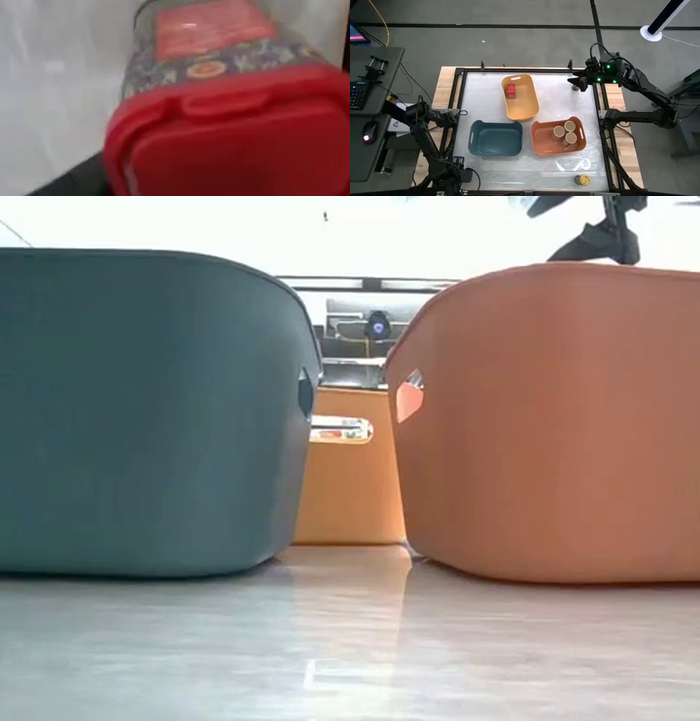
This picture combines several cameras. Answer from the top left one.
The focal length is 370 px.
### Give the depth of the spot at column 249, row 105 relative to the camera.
Approximately 6.2cm.

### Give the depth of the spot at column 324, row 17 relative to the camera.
Approximately 14.5cm.

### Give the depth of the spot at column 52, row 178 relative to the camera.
Approximately 17.6cm.

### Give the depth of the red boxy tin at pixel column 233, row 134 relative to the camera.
Approximately 6.3cm.

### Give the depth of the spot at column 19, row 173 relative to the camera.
Approximately 17.4cm.

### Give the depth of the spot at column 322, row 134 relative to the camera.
Approximately 6.4cm.

